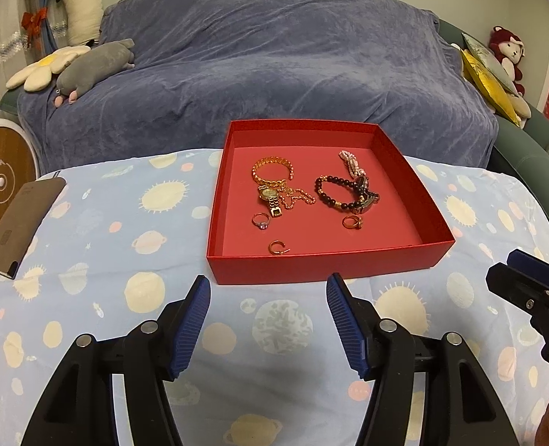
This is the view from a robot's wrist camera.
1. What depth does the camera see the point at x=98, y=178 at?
Somewhere near 31.4 cm.
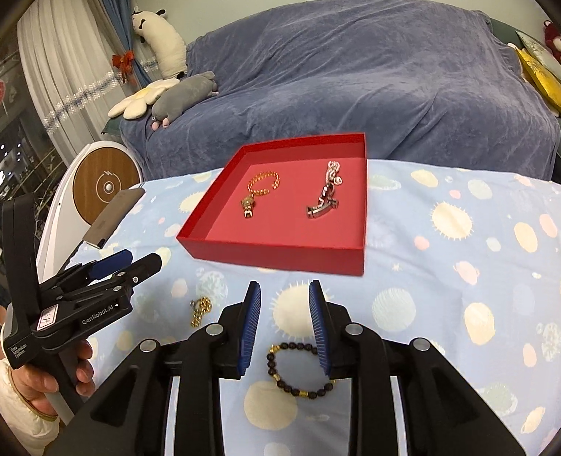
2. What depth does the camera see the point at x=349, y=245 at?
Somewhere near 26.2 cm.
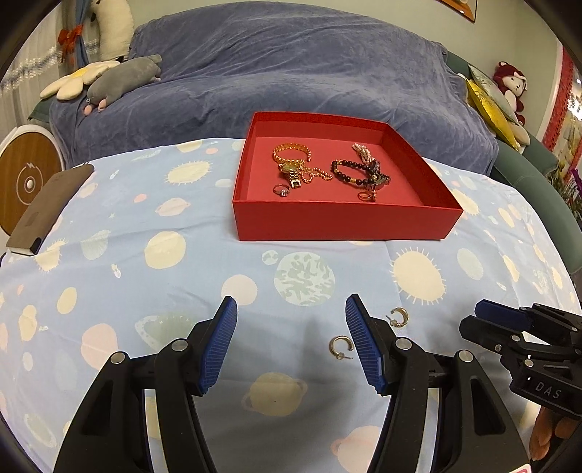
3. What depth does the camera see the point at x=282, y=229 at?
Somewhere near 20.3 cm.
